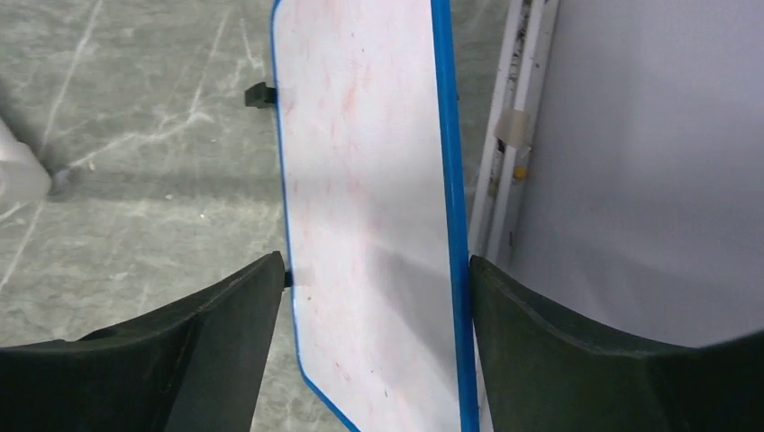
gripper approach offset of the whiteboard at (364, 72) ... 88 mm.
